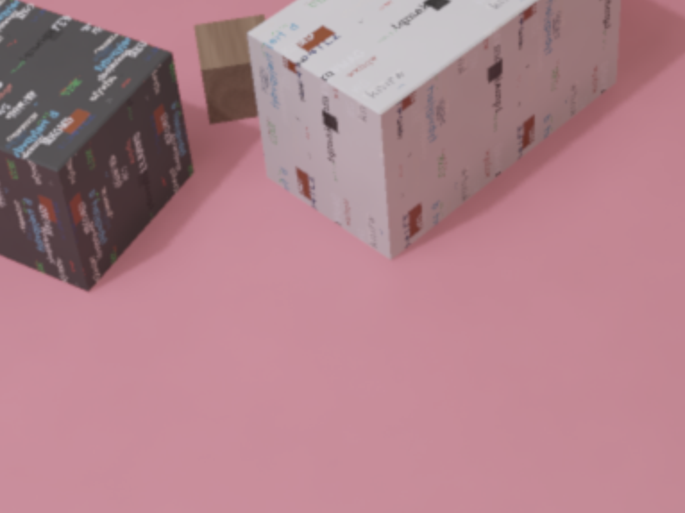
depth from camera for the box near (437, 59)
No need to be exact. approx. 63 cm
Tell me the distance between the camera and the spot at (136, 92). No need to be exact. approx. 65 cm
Please report the distance between the lens and the spot at (358, 50). No need to be exact. approx. 64 cm
How far into the scene is the block near (228, 68), counting from the camera? No need to be exact. approx. 71 cm
Say whether the spot at (219, 104) is located less than 200 cm from the camera that shot this. yes
Along the viewing direction, how far away is the spot at (335, 213)? No need to be exact. approx. 68 cm
